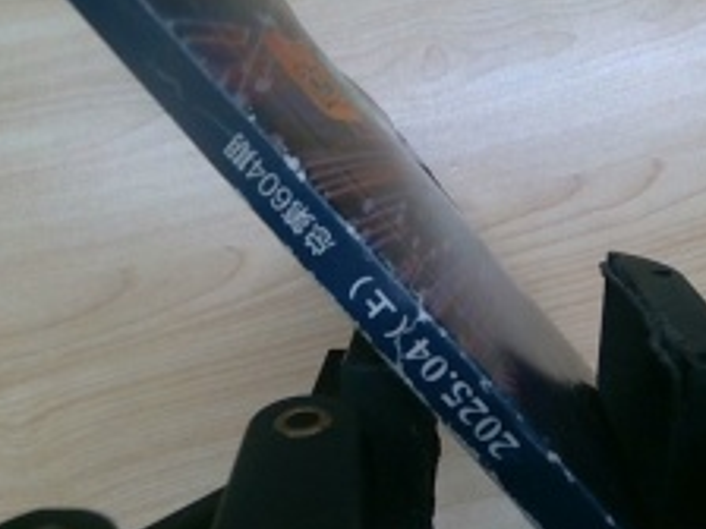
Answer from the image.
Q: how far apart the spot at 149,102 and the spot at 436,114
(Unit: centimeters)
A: 11.1 cm.
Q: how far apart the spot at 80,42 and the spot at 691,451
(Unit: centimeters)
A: 27.7 cm.
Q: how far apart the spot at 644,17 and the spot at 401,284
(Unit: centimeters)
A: 25.0 cm.
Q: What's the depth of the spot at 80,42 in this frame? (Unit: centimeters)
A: 28.4 cm.
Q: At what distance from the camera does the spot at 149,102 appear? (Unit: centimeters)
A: 27.9 cm.
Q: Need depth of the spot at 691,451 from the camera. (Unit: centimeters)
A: 7.1 cm.
